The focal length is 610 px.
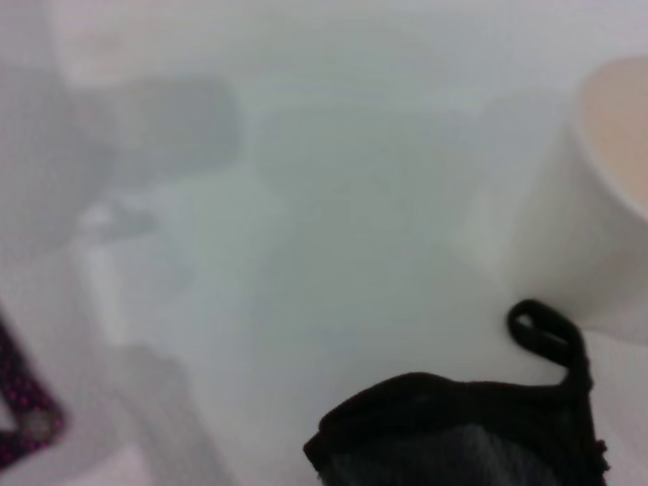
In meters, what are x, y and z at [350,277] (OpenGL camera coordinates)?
(0.008, -0.014, -0.252)

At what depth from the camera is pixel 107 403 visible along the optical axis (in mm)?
212

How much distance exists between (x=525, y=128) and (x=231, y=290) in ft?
0.563

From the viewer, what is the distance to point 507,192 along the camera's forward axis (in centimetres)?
28.8

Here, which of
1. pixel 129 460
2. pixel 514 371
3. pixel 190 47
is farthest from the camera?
pixel 190 47

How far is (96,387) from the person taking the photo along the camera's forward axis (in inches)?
8.44

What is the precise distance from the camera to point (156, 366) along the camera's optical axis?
221mm

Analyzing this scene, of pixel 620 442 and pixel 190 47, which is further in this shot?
pixel 190 47

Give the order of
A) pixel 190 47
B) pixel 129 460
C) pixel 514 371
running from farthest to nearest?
1. pixel 190 47
2. pixel 514 371
3. pixel 129 460

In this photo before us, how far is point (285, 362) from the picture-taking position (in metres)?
0.230

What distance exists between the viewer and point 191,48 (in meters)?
0.295

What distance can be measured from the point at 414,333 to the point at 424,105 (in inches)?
4.76

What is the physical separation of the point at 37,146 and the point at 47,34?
0.063 meters

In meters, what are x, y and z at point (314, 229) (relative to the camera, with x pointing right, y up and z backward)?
(-0.007, 0.007, -0.260)

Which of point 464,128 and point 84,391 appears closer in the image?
point 84,391

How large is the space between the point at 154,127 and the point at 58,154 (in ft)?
0.133

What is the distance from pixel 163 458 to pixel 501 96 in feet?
0.767

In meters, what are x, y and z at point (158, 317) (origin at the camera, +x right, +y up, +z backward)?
(-0.064, -0.027, -0.230)

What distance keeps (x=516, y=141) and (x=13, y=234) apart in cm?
22.8

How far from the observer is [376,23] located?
326 mm

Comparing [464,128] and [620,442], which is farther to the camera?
[464,128]

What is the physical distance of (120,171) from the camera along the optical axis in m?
0.256

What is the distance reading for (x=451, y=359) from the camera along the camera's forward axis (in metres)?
0.243
